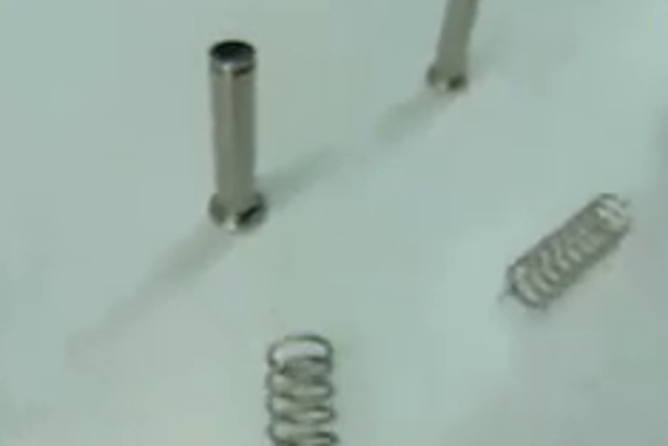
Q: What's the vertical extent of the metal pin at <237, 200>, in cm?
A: 5.7 cm
